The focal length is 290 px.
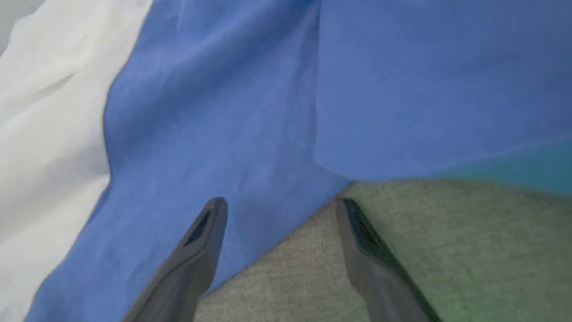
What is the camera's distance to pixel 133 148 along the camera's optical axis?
0.139 meters

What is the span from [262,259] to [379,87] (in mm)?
74

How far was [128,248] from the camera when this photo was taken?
123 mm

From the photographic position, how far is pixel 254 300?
10.4cm

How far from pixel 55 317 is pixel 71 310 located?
1.0cm

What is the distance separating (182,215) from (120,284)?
41 mm

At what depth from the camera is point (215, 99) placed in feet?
0.430

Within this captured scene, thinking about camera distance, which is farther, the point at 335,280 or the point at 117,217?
the point at 117,217

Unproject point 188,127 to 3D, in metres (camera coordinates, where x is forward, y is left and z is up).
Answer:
(0.133, 0.045, 0.015)

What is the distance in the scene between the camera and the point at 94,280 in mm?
125

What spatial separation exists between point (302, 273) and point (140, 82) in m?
0.114

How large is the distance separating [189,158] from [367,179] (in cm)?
7.7

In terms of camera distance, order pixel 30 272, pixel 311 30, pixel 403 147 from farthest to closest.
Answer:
pixel 30 272, pixel 311 30, pixel 403 147

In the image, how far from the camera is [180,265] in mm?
76

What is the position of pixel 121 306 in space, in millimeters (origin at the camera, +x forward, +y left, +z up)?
(117, 69, -61)

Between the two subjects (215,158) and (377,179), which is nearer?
(377,179)

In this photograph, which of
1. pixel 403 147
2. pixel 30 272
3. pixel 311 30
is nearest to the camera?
pixel 403 147

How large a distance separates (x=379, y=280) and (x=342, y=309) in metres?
0.026

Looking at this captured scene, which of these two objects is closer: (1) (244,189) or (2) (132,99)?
(1) (244,189)

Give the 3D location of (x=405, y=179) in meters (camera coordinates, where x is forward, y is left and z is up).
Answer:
(0.093, -0.038, -0.006)

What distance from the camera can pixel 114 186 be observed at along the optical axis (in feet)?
0.460

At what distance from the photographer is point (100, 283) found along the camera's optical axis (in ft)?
0.404

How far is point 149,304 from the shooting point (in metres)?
0.065
